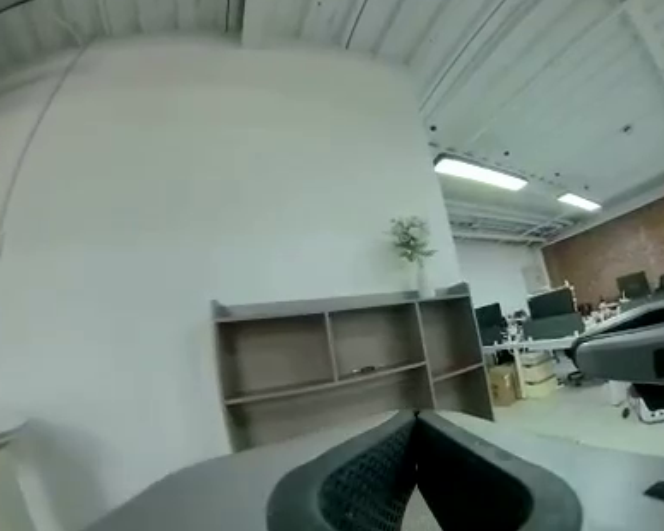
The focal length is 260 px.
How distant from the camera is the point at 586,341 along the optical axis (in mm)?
111

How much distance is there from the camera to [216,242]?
533mm

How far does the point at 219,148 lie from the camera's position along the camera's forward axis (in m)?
0.59

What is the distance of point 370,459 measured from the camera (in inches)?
2.84

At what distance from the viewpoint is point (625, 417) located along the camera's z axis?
1.752ft

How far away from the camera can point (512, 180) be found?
97.7 cm

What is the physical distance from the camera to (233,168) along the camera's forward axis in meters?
0.58
